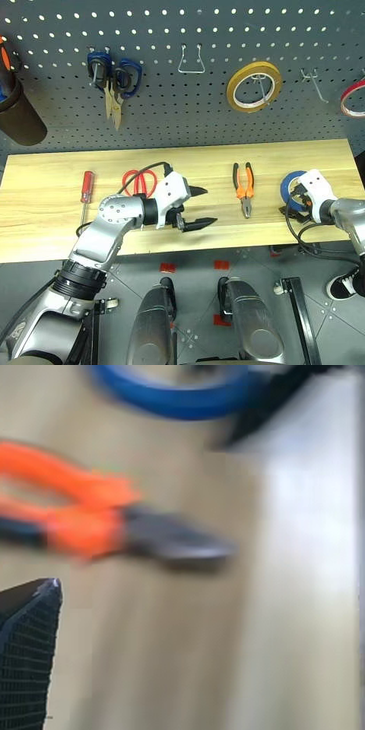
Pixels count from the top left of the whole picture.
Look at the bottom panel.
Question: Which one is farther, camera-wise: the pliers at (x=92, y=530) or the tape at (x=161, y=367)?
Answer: the tape

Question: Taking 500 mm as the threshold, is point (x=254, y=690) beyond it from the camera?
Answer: no

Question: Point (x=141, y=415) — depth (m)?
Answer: ~0.325 m

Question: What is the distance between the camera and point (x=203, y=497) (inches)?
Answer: ~11.4 in

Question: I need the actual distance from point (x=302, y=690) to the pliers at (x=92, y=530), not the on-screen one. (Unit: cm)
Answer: ~11.6 cm

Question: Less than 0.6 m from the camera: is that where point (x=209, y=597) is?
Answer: yes

